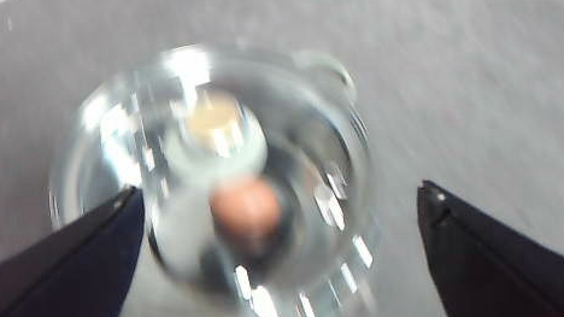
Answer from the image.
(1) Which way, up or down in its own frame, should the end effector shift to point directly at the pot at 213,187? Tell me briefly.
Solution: You'd move down.
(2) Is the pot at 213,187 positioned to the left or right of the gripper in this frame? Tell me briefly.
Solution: I'd say left.
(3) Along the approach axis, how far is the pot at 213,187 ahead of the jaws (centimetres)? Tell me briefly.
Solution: 20.8 centimetres along the approach axis.
